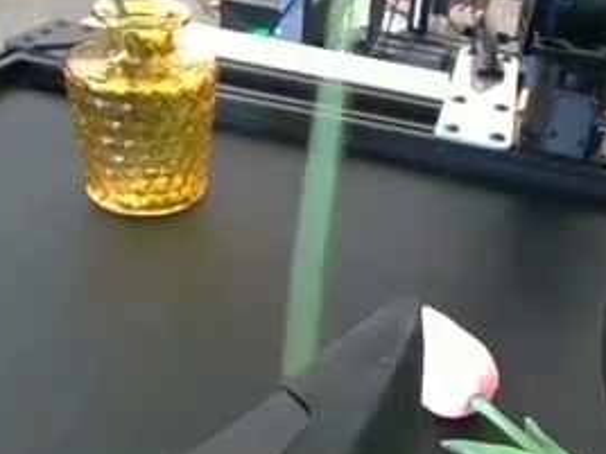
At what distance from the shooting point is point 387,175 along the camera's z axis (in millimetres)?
453

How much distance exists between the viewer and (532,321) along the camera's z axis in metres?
0.335

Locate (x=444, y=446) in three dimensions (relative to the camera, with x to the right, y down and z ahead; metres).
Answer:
(0.053, 0.082, 0.271)

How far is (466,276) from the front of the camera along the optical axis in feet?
1.195

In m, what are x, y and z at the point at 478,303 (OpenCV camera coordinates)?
(0.085, 0.037, 0.346)

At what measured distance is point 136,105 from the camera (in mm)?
367

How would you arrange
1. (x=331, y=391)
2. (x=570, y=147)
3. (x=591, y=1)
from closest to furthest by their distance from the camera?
(x=331, y=391), (x=591, y=1), (x=570, y=147)

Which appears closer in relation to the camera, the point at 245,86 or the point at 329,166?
the point at 329,166

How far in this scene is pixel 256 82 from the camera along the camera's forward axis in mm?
534

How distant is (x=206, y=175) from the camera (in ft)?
1.381

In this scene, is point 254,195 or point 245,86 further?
point 245,86

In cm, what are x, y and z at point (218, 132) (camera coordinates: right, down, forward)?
(-5.1, -6.1, 48.8)

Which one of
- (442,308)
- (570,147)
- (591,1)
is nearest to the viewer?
(442,308)

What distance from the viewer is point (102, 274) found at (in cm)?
35.7

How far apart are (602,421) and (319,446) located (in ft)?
0.838

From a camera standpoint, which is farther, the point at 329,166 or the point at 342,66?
the point at 342,66

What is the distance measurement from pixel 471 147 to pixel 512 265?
0.351 feet

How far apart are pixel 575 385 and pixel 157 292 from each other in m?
0.189

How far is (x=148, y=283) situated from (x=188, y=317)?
0.031 meters

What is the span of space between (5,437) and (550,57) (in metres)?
0.332

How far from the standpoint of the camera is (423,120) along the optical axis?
50.1 cm

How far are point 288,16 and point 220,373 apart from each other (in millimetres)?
1347

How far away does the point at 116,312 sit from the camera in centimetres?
33.4
